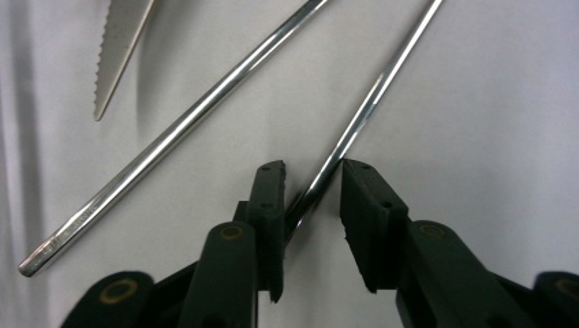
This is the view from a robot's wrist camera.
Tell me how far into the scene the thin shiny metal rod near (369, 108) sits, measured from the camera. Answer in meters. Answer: 0.107
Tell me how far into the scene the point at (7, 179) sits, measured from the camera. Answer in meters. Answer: 0.115
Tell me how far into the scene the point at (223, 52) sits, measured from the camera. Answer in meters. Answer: 0.108
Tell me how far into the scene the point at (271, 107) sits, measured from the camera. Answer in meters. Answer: 0.109
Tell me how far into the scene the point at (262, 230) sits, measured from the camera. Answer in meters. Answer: 0.069
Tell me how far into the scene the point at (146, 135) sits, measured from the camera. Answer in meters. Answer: 0.111
